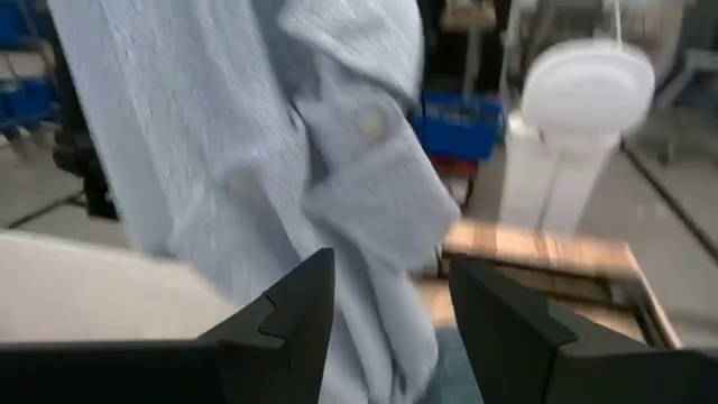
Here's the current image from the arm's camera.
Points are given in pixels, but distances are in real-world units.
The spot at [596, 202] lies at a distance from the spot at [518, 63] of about 1.6 m.
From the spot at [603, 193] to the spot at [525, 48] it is 1.6 m.
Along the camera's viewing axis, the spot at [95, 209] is 0.7 m out.
